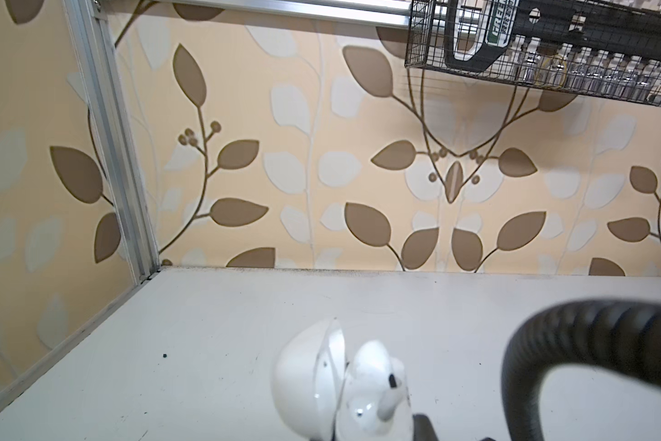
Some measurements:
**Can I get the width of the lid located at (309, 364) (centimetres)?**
2.0 cm.

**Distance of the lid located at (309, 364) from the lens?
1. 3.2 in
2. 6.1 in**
1.

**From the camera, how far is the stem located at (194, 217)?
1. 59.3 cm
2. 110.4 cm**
1.

